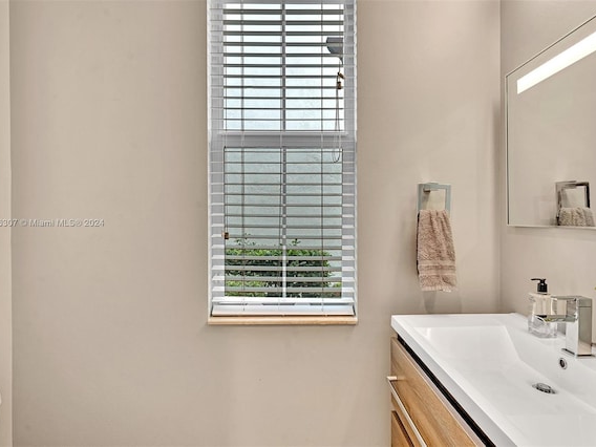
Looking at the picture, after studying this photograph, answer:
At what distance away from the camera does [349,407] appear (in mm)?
1652

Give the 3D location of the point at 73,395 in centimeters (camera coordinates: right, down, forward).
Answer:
(-92, 71, 167)

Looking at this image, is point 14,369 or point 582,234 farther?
point 14,369

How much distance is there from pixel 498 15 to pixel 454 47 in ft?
0.75

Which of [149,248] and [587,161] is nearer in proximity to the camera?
[587,161]

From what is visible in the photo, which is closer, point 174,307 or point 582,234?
point 582,234

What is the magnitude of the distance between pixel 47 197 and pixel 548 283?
1.92 meters

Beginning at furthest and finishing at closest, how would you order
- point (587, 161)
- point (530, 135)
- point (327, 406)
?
point (327, 406) → point (530, 135) → point (587, 161)

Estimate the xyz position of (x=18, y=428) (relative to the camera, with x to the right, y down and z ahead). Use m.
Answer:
(-1.15, 0.85, 1.68)

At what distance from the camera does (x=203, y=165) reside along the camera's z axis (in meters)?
1.65

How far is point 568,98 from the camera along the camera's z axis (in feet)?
3.96

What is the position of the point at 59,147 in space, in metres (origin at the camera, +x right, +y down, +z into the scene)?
(-0.97, -0.31, 1.65)

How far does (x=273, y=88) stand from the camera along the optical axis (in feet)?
5.52

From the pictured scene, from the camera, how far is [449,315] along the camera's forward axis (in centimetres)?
156

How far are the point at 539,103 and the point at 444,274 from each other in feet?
2.24

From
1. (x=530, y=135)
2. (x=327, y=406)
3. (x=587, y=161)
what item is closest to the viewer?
(x=587, y=161)

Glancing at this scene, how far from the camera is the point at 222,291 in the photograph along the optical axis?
173cm

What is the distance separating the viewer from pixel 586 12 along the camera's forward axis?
1162 mm

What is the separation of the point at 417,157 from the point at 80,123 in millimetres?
1378

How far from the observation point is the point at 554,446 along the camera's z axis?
680mm

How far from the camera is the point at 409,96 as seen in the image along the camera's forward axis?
64.0 inches

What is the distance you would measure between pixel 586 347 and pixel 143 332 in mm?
1532

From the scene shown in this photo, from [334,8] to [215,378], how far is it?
1.62 meters
